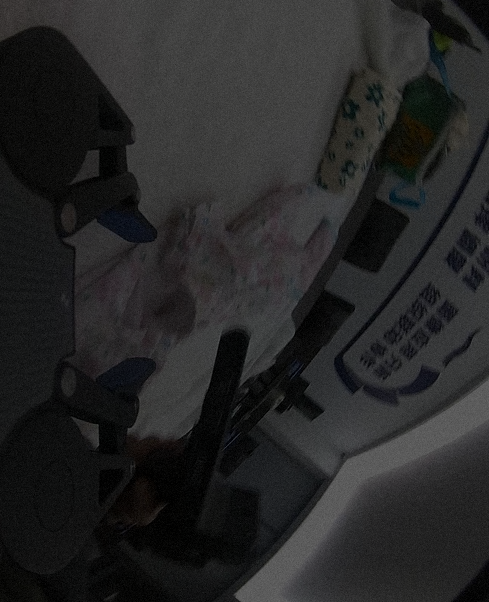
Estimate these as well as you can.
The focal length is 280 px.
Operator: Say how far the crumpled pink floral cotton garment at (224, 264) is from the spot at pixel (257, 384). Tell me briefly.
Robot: Roughly 93.9 centimetres in a straight line.
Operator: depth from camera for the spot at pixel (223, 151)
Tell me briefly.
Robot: About 19.2 centimetres.
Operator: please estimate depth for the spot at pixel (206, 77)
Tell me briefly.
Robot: Looks like 13.1 centimetres.
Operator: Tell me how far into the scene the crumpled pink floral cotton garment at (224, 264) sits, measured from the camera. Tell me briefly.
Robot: Depth: 20.3 centimetres.
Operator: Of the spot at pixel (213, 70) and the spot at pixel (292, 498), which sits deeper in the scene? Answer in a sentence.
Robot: The spot at pixel (292, 498) is further.
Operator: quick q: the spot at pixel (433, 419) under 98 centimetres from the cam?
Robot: no
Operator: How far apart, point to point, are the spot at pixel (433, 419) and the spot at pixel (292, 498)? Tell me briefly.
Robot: Close to 251.0 centimetres.
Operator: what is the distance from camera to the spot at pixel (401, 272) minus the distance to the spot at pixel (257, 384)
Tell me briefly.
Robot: Around 125.7 centimetres, I think.
